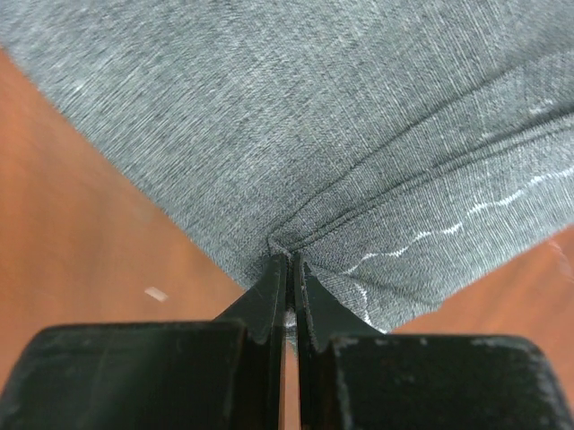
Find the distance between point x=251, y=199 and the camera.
0.141 metres
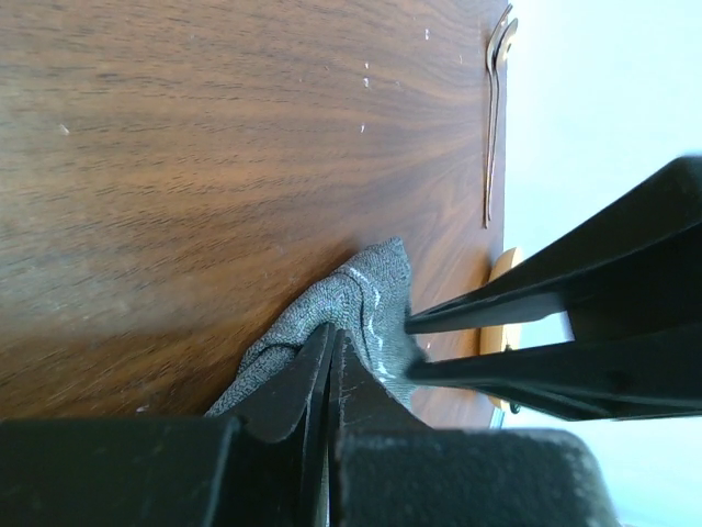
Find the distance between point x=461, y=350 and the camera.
0.391 metres
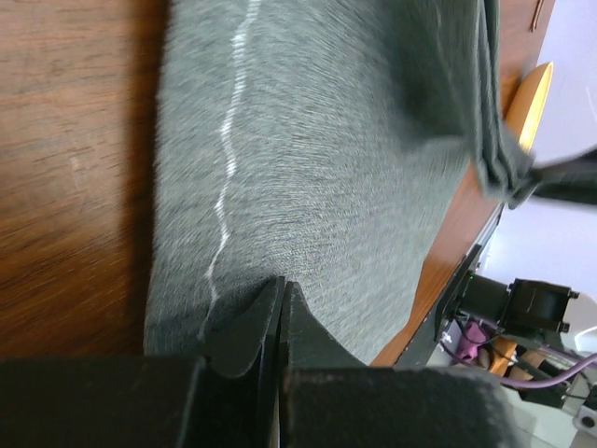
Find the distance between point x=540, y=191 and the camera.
0.191 metres
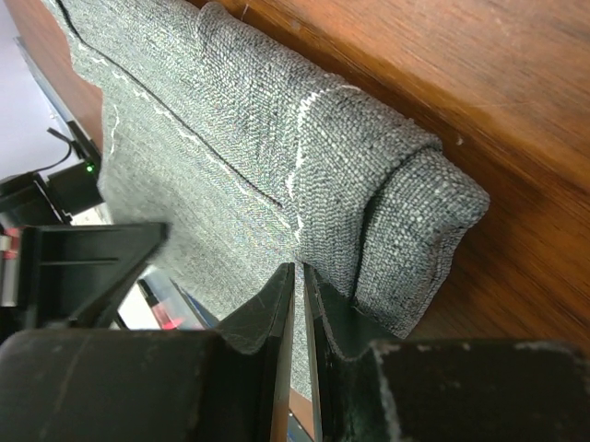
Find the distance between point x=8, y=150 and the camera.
0.706 metres
